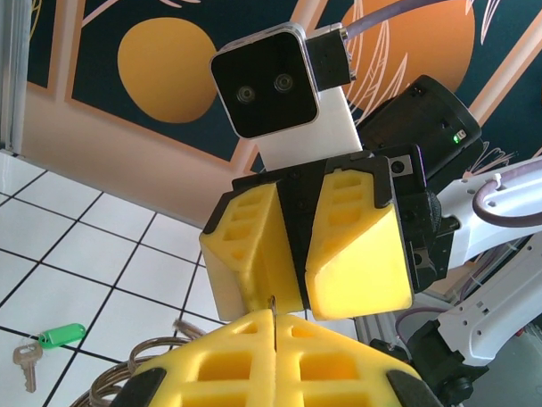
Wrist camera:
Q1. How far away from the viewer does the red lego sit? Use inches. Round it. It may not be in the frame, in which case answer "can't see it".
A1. can't see it

Q2. Quick one: depth of the key? Use inches. Round it. It may not be in the frame, in which case answer "can't see it".
A2. about 16 inches

